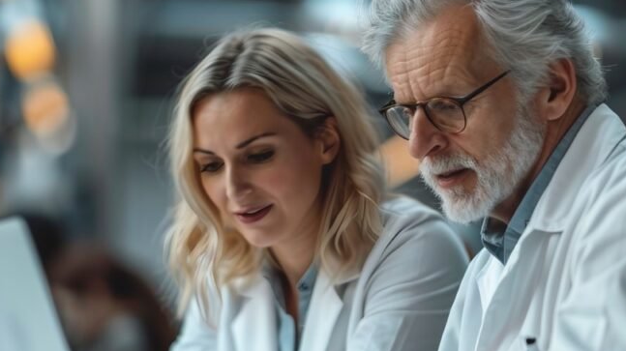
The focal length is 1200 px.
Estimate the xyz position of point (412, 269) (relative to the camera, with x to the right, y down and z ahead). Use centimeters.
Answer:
(17, 16, 203)

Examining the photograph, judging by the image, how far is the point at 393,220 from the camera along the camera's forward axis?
6.99 ft

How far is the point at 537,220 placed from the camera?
1593 mm

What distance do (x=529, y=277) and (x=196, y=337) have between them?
1.02 meters

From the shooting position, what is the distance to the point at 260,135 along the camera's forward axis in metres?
2.09

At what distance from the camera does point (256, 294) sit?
2.27m

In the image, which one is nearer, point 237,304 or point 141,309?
point 237,304

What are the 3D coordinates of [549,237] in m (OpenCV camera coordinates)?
(0.31, 0.08, 1.59)

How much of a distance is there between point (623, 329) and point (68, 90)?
767 cm

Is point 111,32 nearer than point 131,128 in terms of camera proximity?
Yes

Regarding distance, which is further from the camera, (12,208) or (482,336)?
(12,208)

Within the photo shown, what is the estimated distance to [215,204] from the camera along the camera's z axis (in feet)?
7.37

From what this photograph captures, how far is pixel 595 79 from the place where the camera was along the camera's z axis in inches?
69.8

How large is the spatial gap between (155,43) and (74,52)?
2.52m

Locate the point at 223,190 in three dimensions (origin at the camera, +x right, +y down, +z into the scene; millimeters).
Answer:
(-161, 28, 2142)

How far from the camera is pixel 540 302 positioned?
1575mm

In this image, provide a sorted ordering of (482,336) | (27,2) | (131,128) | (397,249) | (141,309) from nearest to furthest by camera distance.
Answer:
(482,336)
(397,249)
(141,309)
(27,2)
(131,128)

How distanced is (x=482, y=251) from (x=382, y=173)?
36 cm

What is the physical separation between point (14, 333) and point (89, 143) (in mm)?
7400

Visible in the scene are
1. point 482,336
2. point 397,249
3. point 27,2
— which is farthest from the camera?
point 27,2

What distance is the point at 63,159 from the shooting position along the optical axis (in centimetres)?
1054

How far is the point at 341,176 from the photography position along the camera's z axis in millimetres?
2191

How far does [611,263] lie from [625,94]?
10659 millimetres
